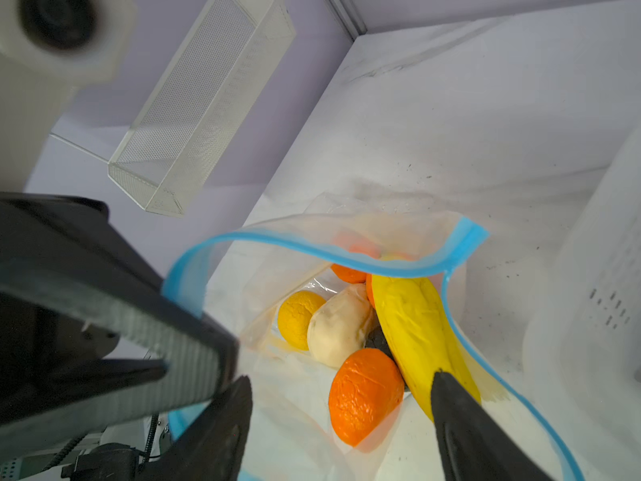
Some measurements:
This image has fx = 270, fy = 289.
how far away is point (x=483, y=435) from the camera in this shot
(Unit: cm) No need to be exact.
approximately 6 cm
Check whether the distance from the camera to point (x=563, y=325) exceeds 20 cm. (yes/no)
no
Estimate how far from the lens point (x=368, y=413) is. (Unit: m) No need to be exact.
approximately 0.18 m
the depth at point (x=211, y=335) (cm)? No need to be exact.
approximately 8 cm
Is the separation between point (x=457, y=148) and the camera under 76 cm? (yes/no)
yes
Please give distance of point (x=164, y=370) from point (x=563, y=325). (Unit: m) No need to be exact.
approximately 0.17 m
